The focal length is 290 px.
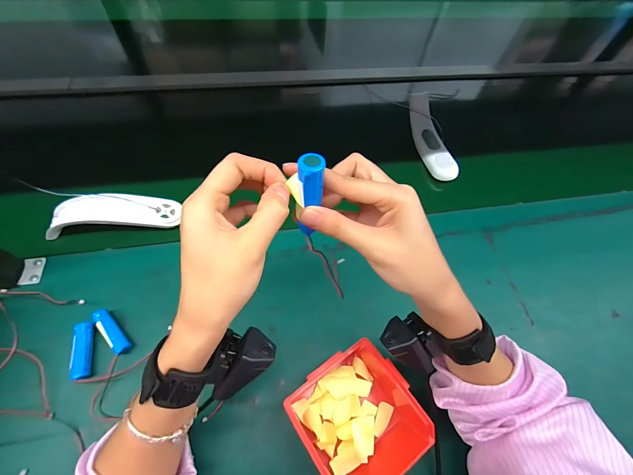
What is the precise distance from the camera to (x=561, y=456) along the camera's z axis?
0.247m

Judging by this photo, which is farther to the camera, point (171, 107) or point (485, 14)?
point (485, 14)

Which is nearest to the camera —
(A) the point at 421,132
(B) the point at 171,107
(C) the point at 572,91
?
(A) the point at 421,132

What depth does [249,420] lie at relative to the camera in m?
0.358

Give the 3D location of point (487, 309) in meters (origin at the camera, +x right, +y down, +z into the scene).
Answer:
(0.269, 0.113, 0.459)

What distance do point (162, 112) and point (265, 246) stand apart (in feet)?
4.094

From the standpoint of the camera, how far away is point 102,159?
0.949 m

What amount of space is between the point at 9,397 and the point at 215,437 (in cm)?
25.7

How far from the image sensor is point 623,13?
1.544m

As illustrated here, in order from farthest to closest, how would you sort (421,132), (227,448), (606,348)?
1. (421,132)
2. (606,348)
3. (227,448)

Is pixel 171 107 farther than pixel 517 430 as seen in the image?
Yes

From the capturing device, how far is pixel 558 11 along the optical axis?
1141 mm

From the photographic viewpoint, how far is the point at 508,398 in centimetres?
28.2

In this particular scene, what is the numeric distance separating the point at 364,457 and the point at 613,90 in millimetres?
1767

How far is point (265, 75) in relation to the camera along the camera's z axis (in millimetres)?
812

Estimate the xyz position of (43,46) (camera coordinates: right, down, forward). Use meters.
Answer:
(-1.444, -1.011, 1.550)

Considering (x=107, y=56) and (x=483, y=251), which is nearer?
(x=483, y=251)

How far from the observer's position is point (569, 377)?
41.7cm

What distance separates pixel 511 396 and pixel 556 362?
21.5cm

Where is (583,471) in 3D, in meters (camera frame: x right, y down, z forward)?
(0.212, 0.186, 0.233)

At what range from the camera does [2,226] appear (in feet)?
1.409

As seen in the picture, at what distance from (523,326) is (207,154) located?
1.269 meters

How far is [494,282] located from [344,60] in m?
1.611
